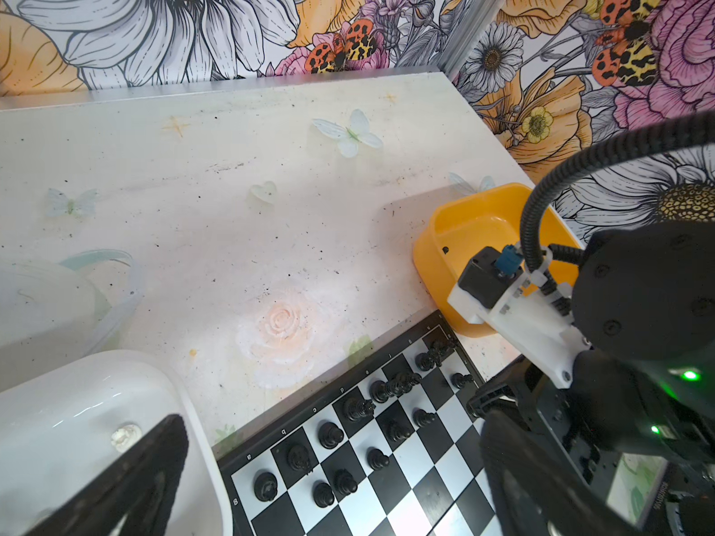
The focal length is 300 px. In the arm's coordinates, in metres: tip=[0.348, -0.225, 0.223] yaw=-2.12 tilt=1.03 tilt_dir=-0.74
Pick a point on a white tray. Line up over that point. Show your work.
White tray: pixel (32, 444)
Where the gripper would land: (264, 445)
Error right in the image ≈ -0.165 m
Error up in the image ≈ 0.002 m
Image right, in the arm's axes = (cos(yaw), sin(yaw)) = (cos(-2.12), sin(-2.12)) = (-0.522, -0.853)
Image up, in the arm's axes = (-sin(yaw), cos(yaw)) = (0.853, -0.522)
Move = error right × image right + error up × image up = -0.165 × (-0.522, -0.853) + 0.002 × (0.853, -0.522) = (0.088, 0.140) m
Goal = tip + move = (0.348, -0.225) + (0.088, 0.140) = (0.436, -0.085) m
Distance to move = √(0.088² + 0.140²) = 0.165 m
Lined up to begin with (within 0.02 m)? 0.165 ≥ 0.02, so no
